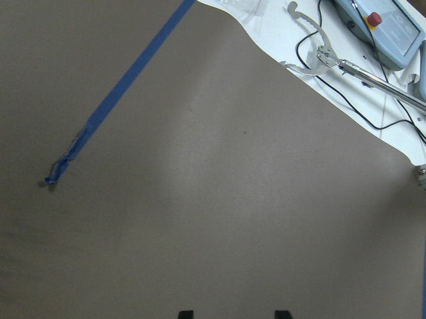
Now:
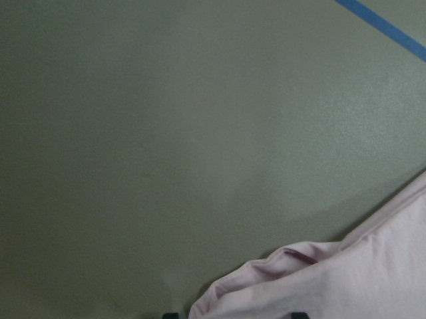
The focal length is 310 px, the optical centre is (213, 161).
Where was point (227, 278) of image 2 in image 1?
out of view
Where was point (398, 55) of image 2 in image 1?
out of view
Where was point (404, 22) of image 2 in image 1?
out of view
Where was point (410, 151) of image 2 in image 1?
out of view
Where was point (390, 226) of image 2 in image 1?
out of view
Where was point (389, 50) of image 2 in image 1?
out of view
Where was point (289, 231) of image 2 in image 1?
out of view
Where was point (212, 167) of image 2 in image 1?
out of view
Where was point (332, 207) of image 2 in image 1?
out of view
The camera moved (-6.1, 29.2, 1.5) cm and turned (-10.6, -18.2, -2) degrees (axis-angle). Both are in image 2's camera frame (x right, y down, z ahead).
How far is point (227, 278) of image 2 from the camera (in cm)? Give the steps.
Same point in image 1: out of view, so can't triangulate
Depth by eye ≈ 16.1 cm
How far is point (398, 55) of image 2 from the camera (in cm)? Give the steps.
Same point in image 1: out of view, so can't triangulate
Depth by eye ≈ 20.1 cm
